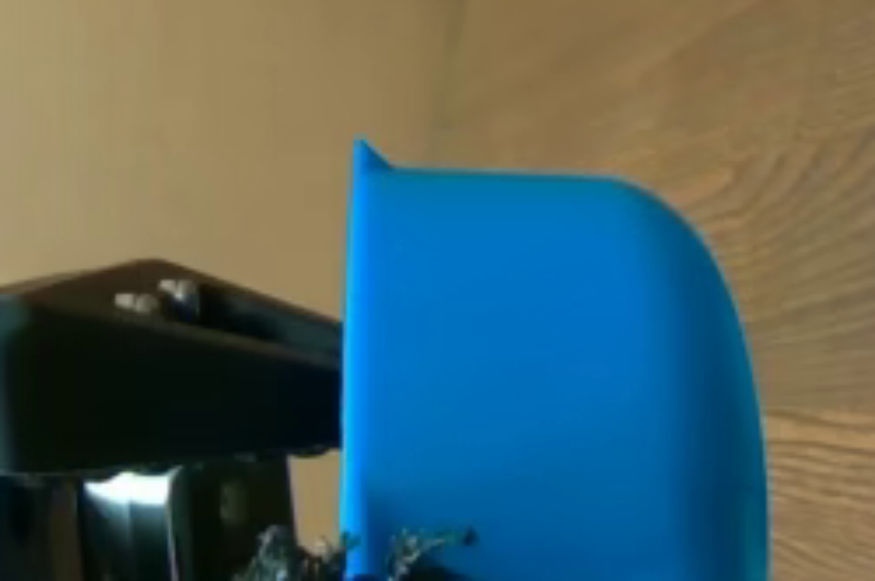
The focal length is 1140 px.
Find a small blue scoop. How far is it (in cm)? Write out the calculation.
Pixel: (547, 383)
Edges: (344, 474), (761, 474)
Apparent span = 761 - 344 = 417 px
True span ≈ 4.0 cm
Distance = focal length * true span / apparent span = 1140 * 4.0 / 417 = 10.9 cm
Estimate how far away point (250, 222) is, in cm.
94.6
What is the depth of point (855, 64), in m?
0.497
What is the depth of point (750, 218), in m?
0.545
